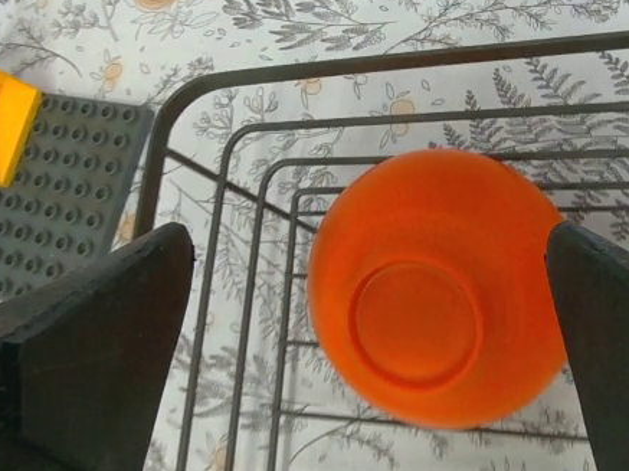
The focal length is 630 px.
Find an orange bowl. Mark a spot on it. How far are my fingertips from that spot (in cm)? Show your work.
Where the fingertips would meet: pixel (368, 236), depth ~ 14.9 cm
Orange bowl: pixel (431, 297), depth ~ 20.8 cm
Forward = object depth - fingertip depth = 20.8 - 14.9 = 5.9 cm
Right of the fingertips ~ 2.1 cm
Down from the fingertips ~ 2.8 cm
Total distance = sqrt(forward**2 + right**2 + down**2) = sqrt(5.9**2 + 2.1**2 + 2.8**2) = 6.9 cm
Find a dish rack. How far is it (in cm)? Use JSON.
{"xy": [587, 173], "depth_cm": 29.1}
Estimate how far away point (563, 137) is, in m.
0.300
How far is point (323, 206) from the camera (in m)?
0.324
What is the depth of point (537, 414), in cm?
26.6
